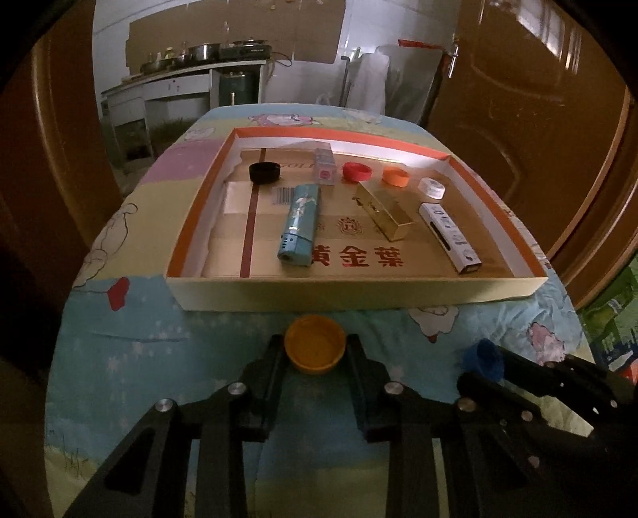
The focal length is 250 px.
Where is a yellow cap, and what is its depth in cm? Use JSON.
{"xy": [313, 340], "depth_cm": 12.1}
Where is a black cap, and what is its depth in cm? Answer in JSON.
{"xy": [262, 171], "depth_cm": 20.7}
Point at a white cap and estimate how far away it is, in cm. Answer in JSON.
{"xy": [430, 187], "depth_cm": 23.2}
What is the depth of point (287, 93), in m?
1.502
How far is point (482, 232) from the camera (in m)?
0.221
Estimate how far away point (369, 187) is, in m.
0.197
